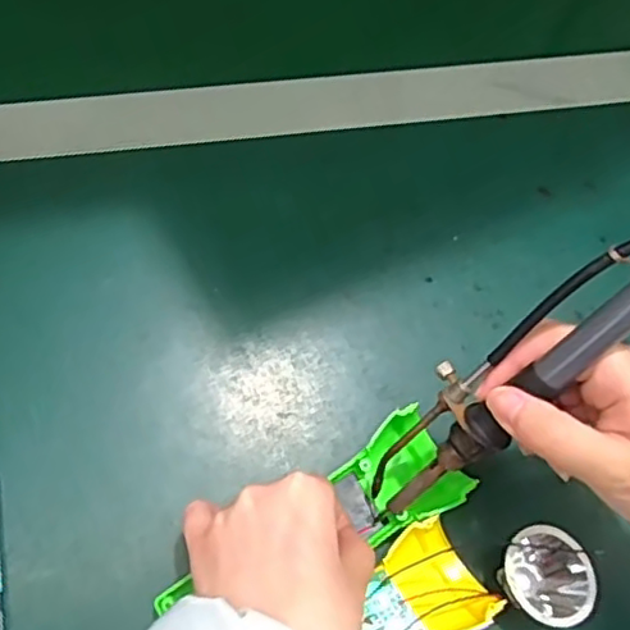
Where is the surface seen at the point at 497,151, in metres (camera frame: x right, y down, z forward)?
(0.112, -0.102, 0.473)

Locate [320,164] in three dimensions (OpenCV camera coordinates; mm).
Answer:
(3, -93, 453)

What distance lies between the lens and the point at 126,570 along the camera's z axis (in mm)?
356

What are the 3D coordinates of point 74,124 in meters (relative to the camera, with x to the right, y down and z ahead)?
(-0.150, -0.119, 0.441)

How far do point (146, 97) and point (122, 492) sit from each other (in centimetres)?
24.7

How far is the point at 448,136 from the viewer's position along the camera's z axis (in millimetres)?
470

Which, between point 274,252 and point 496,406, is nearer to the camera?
point 496,406

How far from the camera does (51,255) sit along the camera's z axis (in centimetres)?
41.6

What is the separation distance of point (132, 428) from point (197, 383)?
0.043 m

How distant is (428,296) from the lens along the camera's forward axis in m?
0.435

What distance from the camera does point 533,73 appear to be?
0.492m

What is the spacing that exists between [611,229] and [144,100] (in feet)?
0.981

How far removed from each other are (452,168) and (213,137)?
0.490 feet

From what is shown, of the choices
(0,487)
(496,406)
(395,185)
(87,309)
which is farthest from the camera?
(395,185)

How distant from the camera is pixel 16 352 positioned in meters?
0.392

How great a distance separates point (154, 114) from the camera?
448 mm

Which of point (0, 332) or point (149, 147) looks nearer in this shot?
point (0, 332)

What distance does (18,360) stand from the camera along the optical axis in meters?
0.391

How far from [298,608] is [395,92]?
327 mm

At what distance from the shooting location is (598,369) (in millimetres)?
298

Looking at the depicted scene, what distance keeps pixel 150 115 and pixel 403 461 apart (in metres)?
0.256

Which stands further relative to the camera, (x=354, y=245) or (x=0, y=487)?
(x=354, y=245)

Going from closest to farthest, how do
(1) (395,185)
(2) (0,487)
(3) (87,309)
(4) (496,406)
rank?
(4) (496,406) < (2) (0,487) < (3) (87,309) < (1) (395,185)
